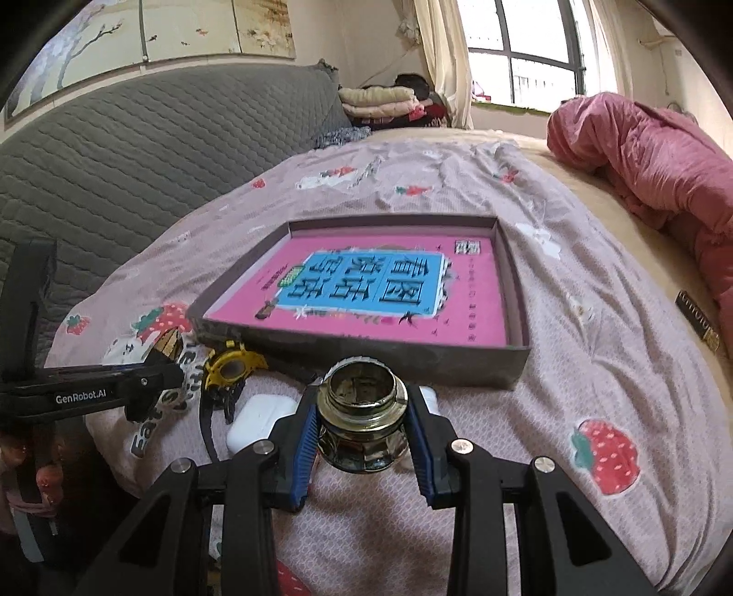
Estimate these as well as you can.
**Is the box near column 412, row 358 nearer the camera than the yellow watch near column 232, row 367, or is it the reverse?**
box

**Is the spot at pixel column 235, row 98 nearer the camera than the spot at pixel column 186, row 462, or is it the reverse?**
spot at pixel column 186, row 462

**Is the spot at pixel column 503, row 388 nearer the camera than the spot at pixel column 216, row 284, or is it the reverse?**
spot at pixel column 503, row 388

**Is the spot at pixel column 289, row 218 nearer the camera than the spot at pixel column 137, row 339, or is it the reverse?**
spot at pixel column 137, row 339

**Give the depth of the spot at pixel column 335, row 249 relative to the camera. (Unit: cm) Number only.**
35.8

